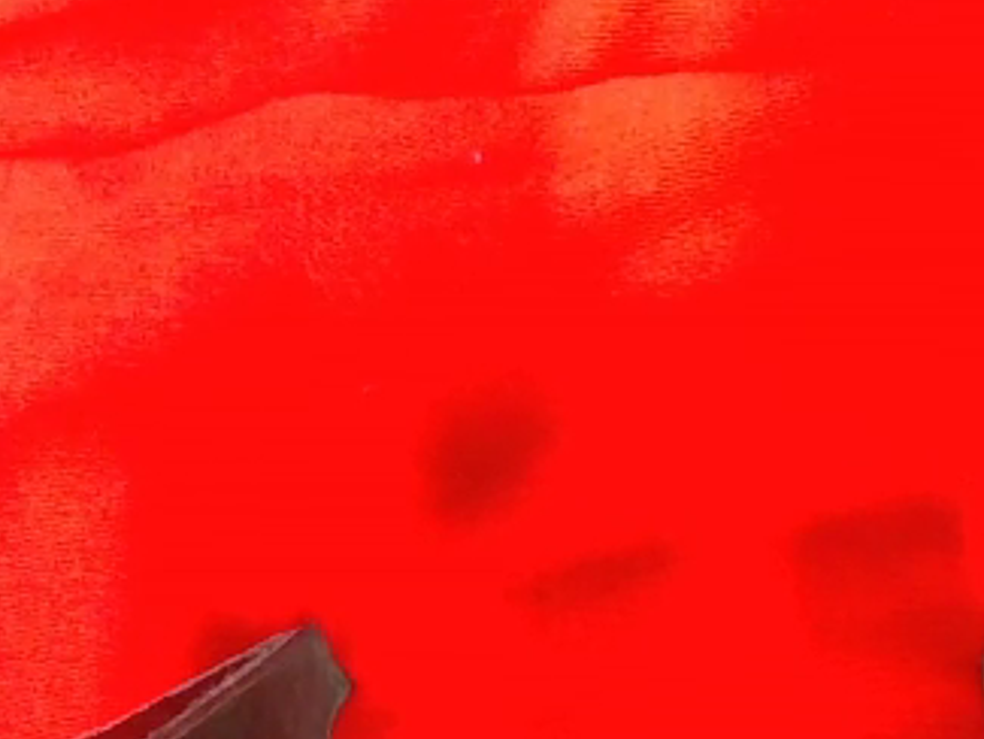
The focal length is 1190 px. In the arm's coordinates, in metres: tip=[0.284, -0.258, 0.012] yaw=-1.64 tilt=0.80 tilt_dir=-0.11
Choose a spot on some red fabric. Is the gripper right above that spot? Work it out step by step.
Red fabric: at (637, 252)
Where the gripper would land: (651, 661)
Error right in the picture: about -0.001 m
Error up in the picture: about 0.050 m
Picture right, in the arm's axes = (cos(yaw), sin(yaw)) = (cos(-1.64), sin(-1.64)) = (-0.069, -0.998)
Picture up, in the arm's axes = (-sin(yaw), cos(yaw)) = (0.998, -0.069)
Move = error right * picture right + error up * picture up = -0.001 * (-0.069, -0.998) + 0.050 * (0.998, -0.069) = (0.050, -0.002) m
Goal = tip + move = (0.284, -0.258) + (0.050, -0.002) = (0.334, -0.260) m
Length of the move = sqrt(0.050^2 + (-0.002)^2) = 0.050 m
Lined up (within 0.02 m)? 0.050 >= 0.02, so no
